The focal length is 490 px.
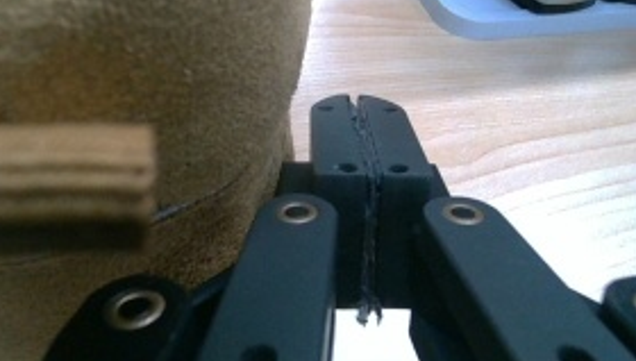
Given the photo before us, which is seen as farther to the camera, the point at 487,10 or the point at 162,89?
the point at 487,10

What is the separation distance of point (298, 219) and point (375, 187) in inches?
0.71

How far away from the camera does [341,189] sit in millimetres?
86

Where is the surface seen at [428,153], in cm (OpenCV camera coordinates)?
(4.8, -1.2, 21.3)

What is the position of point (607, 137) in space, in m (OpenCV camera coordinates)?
(0.138, -0.021, 0.232)

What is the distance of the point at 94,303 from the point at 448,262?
4.6 centimetres

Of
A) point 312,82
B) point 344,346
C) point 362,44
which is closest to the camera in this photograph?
point 344,346

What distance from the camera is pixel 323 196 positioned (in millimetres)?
87

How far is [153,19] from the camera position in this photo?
5.7cm

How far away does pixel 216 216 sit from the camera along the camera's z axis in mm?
86

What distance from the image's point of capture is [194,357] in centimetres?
6.3

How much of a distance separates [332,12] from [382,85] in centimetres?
6.2

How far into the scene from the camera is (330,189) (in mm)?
86

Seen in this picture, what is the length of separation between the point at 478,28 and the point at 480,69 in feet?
0.089

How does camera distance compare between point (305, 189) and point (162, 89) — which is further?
point (305, 189)

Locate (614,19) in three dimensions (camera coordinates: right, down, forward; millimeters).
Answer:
(178, -97, 287)

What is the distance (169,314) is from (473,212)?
4.7 centimetres

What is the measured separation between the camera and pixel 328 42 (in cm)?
25.1

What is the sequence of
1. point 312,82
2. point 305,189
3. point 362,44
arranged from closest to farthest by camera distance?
point 305,189 → point 312,82 → point 362,44

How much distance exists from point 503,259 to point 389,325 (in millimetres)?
105

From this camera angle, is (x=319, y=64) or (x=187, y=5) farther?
(x=319, y=64)

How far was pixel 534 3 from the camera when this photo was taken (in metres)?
0.269

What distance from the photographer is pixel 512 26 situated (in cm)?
26.7
